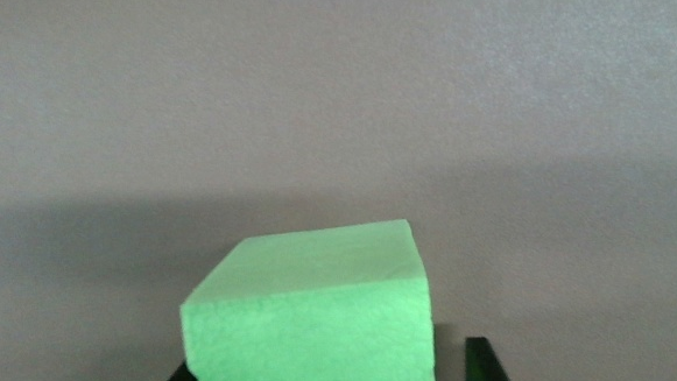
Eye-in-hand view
fingertip-to-green block at (308, 310) lateral offset (cm): left: 0.6
gripper-frame up/down to the green block at (308, 310) (cm): up: 3.4
camera depth of the green block at (308, 310) (cm): 11.1
